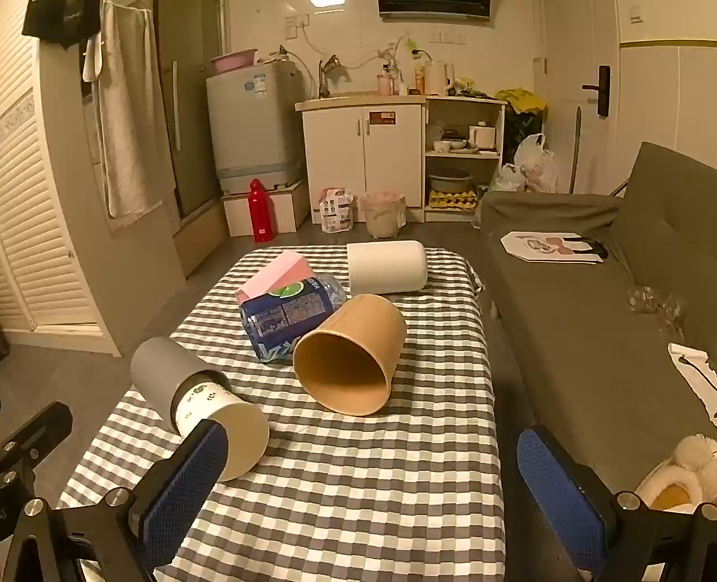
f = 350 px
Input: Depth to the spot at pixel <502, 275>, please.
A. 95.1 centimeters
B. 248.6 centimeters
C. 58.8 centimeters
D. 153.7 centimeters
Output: A.
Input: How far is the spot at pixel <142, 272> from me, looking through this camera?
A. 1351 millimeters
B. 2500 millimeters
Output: A.
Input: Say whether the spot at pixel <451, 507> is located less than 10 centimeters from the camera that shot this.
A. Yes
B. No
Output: B.
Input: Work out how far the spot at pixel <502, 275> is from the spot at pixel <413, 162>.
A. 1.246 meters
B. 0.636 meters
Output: A.
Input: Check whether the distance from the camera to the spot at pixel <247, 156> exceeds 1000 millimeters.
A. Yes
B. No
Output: A.
